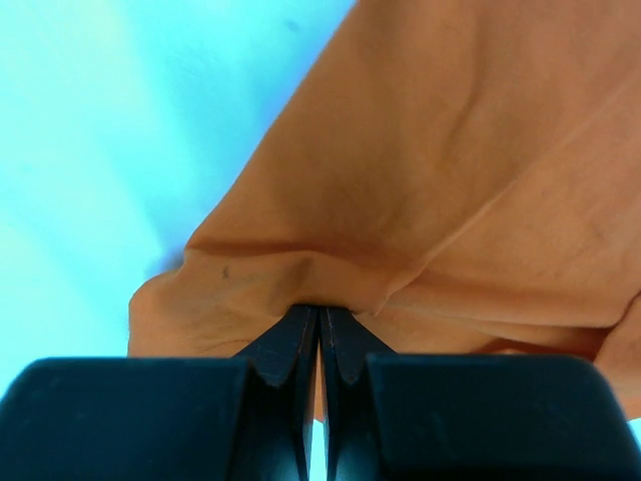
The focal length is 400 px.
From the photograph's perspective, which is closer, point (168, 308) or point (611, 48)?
point (611, 48)

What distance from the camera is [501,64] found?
0.308 feet

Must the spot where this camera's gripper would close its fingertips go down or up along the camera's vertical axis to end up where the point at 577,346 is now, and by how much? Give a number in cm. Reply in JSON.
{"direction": "down", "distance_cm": 2.0}

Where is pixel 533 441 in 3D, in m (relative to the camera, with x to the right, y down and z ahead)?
(0.016, 0.015, 0.029)

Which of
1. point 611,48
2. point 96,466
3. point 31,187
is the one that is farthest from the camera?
point 31,187

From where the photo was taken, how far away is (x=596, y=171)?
0.110 metres

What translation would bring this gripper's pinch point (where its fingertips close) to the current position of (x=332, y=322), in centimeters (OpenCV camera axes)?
(0.4, 0.1, -4.5)

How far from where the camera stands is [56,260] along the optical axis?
135mm

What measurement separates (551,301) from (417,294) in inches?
1.86

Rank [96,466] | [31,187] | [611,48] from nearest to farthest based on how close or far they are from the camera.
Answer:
[96,466] → [611,48] → [31,187]

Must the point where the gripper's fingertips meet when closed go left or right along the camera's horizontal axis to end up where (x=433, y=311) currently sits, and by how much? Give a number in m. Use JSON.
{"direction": "right", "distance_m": 0.039}

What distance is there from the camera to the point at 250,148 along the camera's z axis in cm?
11.1

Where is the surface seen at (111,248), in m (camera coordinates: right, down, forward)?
(-0.069, 0.003, 0.132)

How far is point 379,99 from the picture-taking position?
99 millimetres

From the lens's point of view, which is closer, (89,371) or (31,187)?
(89,371)

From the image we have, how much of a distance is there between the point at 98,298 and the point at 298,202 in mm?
89

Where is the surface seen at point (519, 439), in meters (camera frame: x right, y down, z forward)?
(0.015, 0.015, 0.029)

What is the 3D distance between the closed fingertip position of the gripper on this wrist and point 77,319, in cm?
9.5

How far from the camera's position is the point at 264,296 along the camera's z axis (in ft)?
0.415

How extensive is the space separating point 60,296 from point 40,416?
13.7 cm

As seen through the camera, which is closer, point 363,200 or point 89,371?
point 89,371

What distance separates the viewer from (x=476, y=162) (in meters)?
0.108

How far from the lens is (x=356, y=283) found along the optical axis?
123 mm

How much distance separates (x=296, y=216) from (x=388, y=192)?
28 millimetres

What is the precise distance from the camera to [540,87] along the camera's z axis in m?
0.096

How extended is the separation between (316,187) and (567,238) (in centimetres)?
8.0
